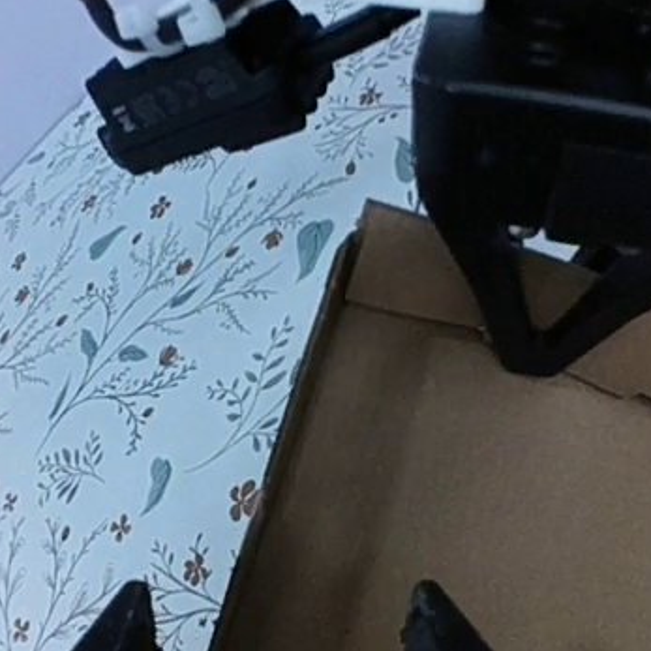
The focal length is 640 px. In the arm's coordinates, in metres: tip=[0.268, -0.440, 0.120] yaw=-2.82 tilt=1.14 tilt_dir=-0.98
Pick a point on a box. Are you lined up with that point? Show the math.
Box: pixel (650, 524)
Going straight down, the gripper lands at: (387, 633)
Gap right in the picture ≈ 0.061 m
Gap up in the picture ≈ 0.020 m
Picture right, in the arm's axes = (cos(yaw), sin(yaw)) = (cos(-2.82), sin(-2.82)) = (-0.949, -0.316)
Picture up, in the arm's axes = (-sin(yaw), cos(yaw)) = (0.316, -0.949)
Move = gap right × picture right + gap up × picture up = 0.061 × (-0.949, -0.316) + 0.020 × (0.316, -0.949) = (-0.052, -0.038) m
Goal = tip + move = (0.268, -0.440) + (-0.052, -0.038) = (0.216, -0.478) m
Length of the move = √((-0.052)² + (-0.038)²) = 0.064 m
Lined up (within 0.02 m)? 0.064 ≥ 0.02, so no
